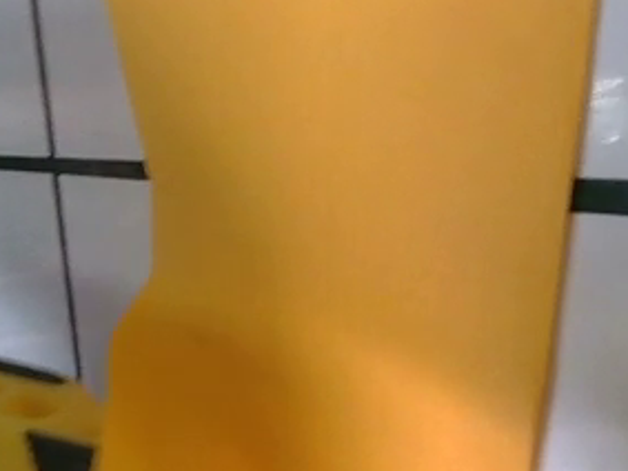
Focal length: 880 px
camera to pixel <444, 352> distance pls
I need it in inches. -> about 4.6 in
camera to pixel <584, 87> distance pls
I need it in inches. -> about 3.7 in
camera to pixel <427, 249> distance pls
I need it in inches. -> about 4.6 in
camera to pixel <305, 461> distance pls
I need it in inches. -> about 5.7 in
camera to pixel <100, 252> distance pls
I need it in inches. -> about 7.7 in
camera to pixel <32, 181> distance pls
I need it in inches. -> about 8.6 in
